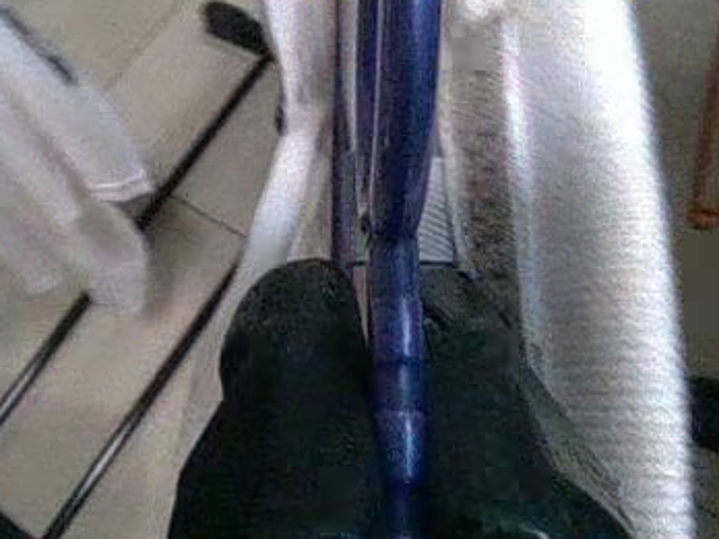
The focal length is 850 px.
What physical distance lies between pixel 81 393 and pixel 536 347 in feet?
3.00

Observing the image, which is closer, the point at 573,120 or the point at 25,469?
the point at 573,120

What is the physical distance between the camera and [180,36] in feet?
3.64

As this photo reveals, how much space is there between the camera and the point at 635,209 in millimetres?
89

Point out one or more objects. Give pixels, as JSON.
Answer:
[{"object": "blue wire", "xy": [393, 257]}]

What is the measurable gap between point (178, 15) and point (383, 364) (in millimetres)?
1142

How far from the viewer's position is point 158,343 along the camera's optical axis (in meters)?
0.94

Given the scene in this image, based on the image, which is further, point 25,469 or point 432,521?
point 25,469

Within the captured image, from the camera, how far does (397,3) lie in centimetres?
6.9

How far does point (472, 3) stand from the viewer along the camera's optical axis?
102mm

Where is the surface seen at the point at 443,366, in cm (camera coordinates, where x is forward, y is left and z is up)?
(7.1, -0.7, -0.8)

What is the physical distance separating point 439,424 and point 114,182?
1.409 ft

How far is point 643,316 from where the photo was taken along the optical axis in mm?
87

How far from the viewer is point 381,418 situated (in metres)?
0.07

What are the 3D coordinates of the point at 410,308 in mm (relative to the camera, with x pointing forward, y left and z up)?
(70, -4, -3)

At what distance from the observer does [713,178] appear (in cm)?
94.6

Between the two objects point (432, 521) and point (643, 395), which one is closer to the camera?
point (432, 521)
